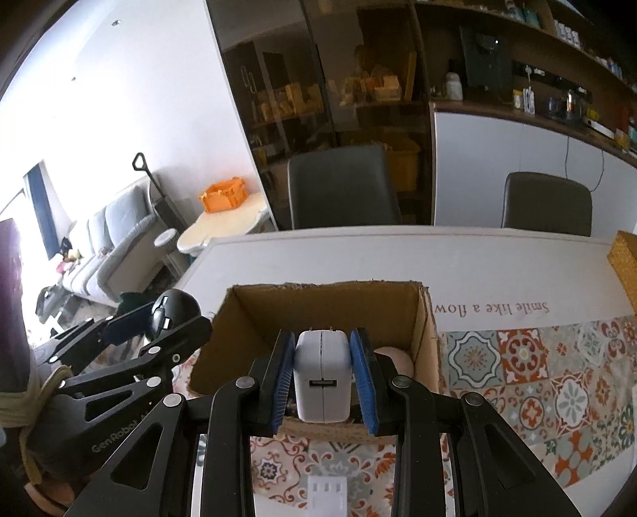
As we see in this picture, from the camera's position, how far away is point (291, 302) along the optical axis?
0.958 feet

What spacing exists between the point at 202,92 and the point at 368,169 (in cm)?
129.8

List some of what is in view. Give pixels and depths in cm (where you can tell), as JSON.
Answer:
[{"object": "white power adapter", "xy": [323, 378], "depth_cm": 9.8}, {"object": "patterned tablecloth", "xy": [538, 378]}, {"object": "white ridged plug block", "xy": [327, 491]}]

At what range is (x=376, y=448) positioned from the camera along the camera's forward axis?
24.9cm

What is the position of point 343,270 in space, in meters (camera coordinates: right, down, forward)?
(0.044, -0.007, 0.501)

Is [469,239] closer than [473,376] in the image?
No

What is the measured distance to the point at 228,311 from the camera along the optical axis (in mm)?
284

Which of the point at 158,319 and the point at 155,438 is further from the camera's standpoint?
the point at 158,319

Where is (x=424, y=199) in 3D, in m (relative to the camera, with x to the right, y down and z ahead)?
(0.515, -0.371, 1.116)

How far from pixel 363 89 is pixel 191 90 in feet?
3.845

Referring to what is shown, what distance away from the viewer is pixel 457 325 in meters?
0.350

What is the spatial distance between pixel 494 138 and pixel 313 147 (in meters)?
0.805

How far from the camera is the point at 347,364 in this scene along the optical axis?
0.327ft

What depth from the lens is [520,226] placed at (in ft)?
1.562

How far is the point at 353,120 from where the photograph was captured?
923 mm

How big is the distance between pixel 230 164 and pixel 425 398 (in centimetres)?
176.3

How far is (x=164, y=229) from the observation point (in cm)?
175.0

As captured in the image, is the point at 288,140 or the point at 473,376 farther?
the point at 288,140
